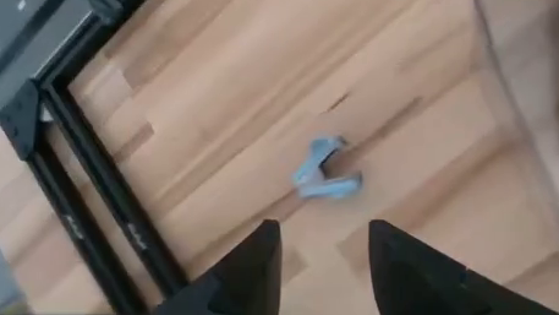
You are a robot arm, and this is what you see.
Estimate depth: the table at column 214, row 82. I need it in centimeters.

36.8 centimeters

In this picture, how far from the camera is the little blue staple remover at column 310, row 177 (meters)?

0.321 meters

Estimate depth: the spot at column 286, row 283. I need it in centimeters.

34.0 centimeters

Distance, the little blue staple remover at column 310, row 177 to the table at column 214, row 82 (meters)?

0.128 meters

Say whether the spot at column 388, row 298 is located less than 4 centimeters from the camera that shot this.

nope

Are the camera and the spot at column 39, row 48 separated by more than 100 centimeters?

yep

